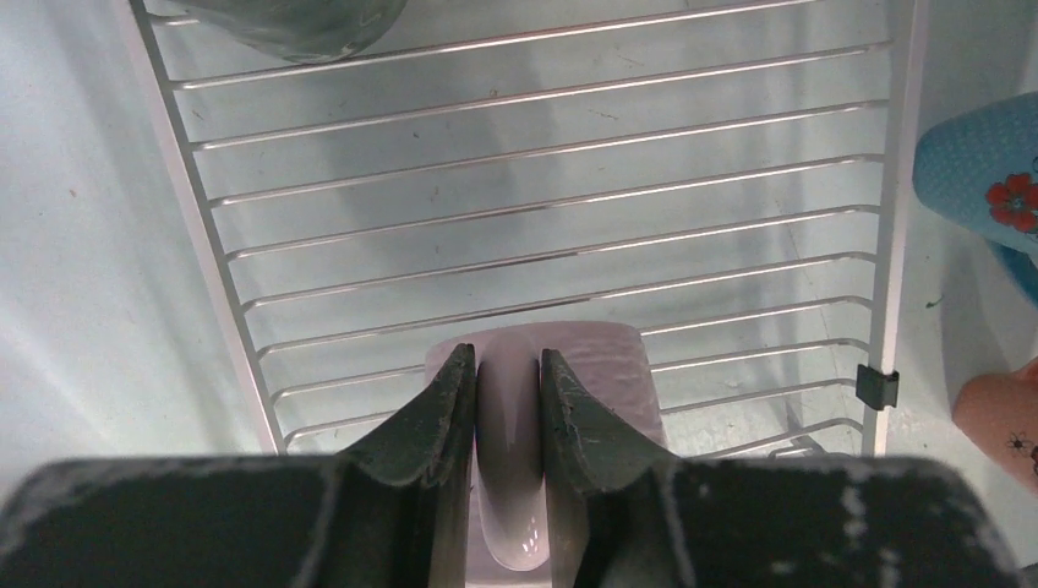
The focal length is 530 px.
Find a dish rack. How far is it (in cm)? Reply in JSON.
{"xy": [617, 159], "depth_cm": 28.0}
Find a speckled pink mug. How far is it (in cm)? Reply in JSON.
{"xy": [600, 346], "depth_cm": 21.1}
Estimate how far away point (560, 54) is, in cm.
26.0
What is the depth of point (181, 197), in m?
0.205
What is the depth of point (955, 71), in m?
0.279
